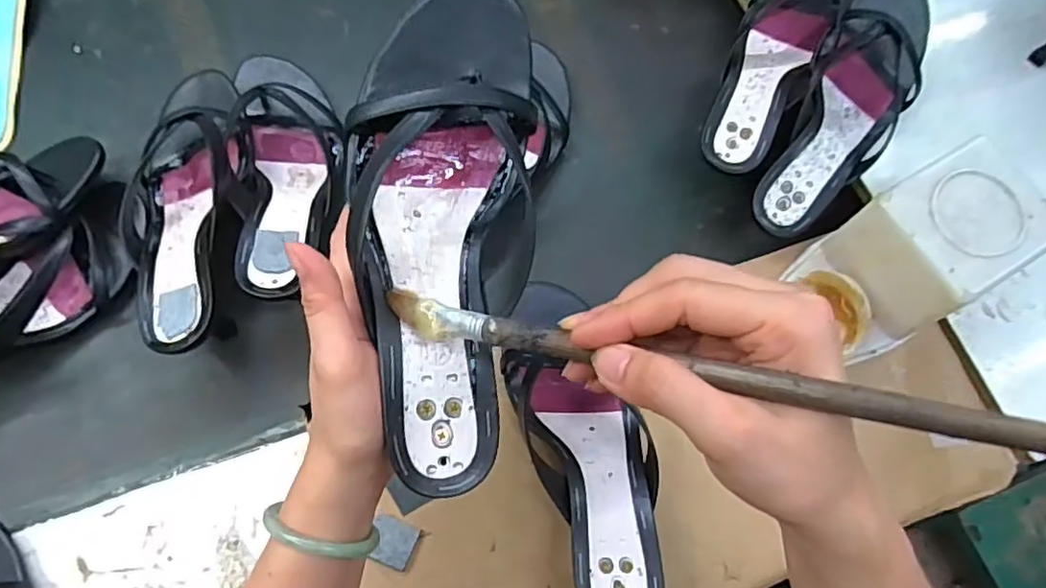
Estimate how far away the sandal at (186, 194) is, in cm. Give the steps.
Endpoints: (192, 74), (157, 353)
Physical size ≈ 22.0 cm
Size in pixels = √((192 − 157)² + (353 − 74)²) = 281 px
Focal length ≈ 630 px
Distance = focal length × physical size ÷ size in pixels = 630 × 22.0 ÷ 281 = 49.3 cm
